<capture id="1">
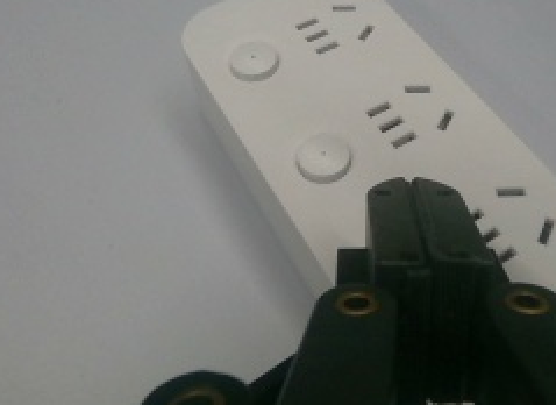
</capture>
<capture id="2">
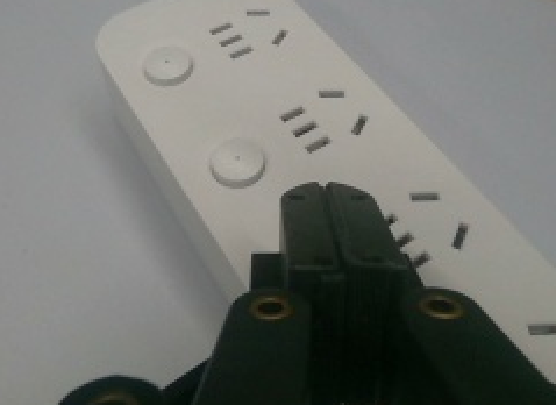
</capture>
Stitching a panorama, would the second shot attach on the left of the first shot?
No.

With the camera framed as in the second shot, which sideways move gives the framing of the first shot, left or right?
Left.

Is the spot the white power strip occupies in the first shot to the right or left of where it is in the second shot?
Right.

